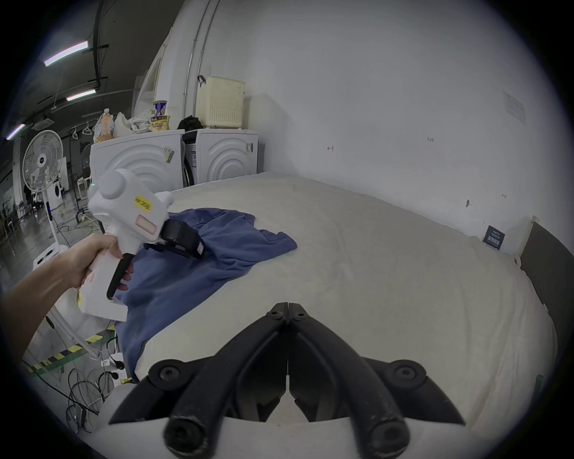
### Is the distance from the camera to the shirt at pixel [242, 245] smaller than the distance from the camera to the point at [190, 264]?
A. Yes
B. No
B

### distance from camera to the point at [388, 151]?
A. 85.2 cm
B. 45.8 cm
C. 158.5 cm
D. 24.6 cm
A

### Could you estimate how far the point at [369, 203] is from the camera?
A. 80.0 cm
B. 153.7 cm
A

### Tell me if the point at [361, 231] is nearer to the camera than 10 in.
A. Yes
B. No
B

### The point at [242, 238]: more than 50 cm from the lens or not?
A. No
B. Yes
A

